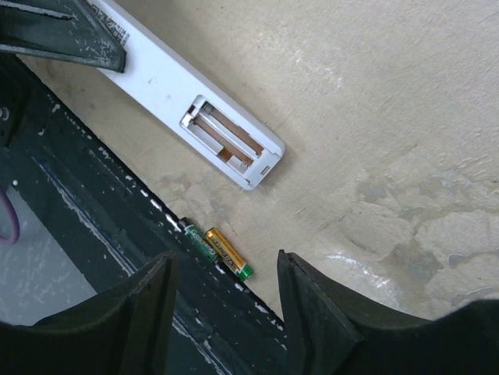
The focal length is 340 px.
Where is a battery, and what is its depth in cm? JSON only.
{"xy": [234, 261], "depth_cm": 23.2}
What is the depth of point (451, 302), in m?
0.180
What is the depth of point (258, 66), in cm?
21.8
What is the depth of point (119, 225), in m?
0.289
